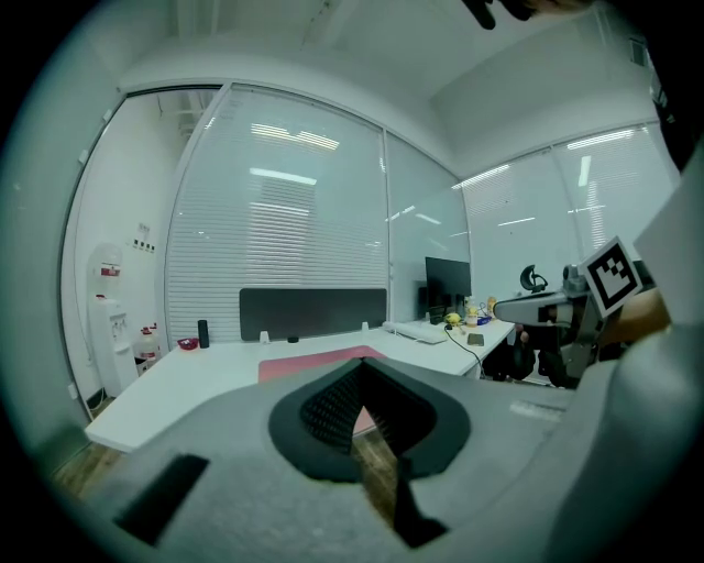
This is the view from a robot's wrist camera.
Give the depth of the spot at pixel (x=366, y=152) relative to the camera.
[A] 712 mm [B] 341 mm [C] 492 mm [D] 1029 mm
[D] 1029 mm
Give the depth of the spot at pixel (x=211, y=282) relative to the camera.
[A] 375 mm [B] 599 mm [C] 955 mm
[B] 599 mm
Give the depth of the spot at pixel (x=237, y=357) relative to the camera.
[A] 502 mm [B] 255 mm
[A] 502 mm
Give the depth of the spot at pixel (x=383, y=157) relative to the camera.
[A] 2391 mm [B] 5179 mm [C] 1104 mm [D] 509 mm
[C] 1104 mm
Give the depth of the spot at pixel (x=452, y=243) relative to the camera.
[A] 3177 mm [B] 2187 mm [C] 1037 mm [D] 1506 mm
[D] 1506 mm
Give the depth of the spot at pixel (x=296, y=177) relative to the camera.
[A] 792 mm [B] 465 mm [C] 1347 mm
[A] 792 mm
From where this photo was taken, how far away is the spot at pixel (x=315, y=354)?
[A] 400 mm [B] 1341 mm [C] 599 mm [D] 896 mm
[C] 599 mm
